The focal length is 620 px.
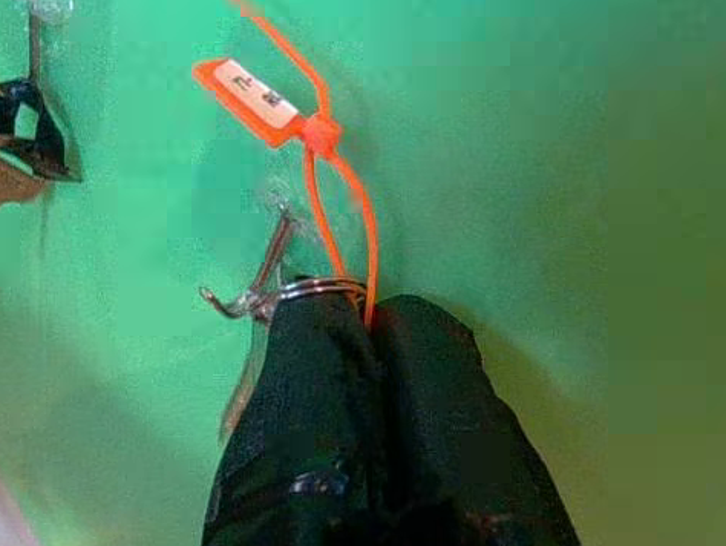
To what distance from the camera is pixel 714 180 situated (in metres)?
0.073

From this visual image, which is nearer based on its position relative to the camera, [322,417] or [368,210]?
[322,417]

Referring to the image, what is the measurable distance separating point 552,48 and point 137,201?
0.106 metres

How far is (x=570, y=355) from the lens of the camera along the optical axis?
0.300 feet

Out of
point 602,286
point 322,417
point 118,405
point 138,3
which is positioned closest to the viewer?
point 322,417

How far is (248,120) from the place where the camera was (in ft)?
0.321

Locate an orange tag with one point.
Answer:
(261,101)

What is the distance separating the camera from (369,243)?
0.103 m

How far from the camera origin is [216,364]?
150 millimetres

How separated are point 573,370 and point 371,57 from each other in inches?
2.15

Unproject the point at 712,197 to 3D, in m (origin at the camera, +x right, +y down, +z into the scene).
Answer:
(0.040, -0.009, 0.074)

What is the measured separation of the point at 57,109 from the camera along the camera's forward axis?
0.509ft

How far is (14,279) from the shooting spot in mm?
218

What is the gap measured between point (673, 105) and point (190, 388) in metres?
0.131

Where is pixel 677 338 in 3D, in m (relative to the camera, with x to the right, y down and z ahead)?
(0.040, 0.008, 0.082)

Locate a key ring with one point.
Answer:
(322,290)

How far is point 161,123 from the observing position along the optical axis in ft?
0.426

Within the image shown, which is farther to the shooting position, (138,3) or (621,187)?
(138,3)
